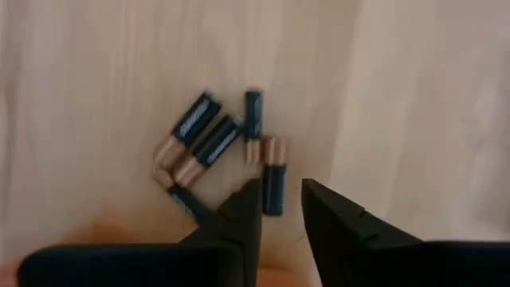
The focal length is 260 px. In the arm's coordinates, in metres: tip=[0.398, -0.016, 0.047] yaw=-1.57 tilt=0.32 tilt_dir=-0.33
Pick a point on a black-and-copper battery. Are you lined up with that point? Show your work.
Black-and-copper battery: at (275, 144)
Where the gripper would land: (265, 171)
Offset right in the picture ≈ 0.006 m
Offset up in the picture ≈ 0.016 m
Picture right, in the arm's axes = (cos(yaw), sin(yaw)) = (cos(-1.57), sin(-1.57)) = (0.001, -1.000)
Picture up, in the arm's axes = (-sin(yaw), cos(yaw)) = (1.000, 0.001)
Move = offset right · picture right + offset up · picture up = 0.006 · (0.001, -1.000) + 0.016 · (1.000, 0.001) = (0.016, -0.006) m
New position = tip + move = (0.398, -0.016) + (0.016, -0.006) = (0.414, -0.022) m
Length of the move = √(0.016² + (-0.006)²) = 0.017 m
Lined up (within 0.02 m)? 0.017 < 0.02, so yes
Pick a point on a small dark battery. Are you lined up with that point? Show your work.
Small dark battery: at (204, 110)
Where the gripper would land: (265, 171)
Offset right in the picture ≈ -0.035 m
Offset up in the picture ≈ 0.035 m
Picture right, in the arm's axes = (cos(yaw), sin(yaw)) = (cos(-1.57), sin(-1.57)) = (0.001, -1.000)
Picture up, in the arm's axes = (-sin(yaw), cos(yaw)) = (1.000, 0.001)
Move = offset right · picture right + offset up · picture up = -0.035 · (0.001, -1.000) + 0.035 · (1.000, 0.001) = (0.035, 0.035) m
New position = tip + move = (0.398, -0.016) + (0.035, 0.035) = (0.433, 0.019) m
Length of the move = √(0.035² + 0.035²) = 0.049 m
Lined up (within 0.02 m)? 0.049 ≥ 0.02, so no
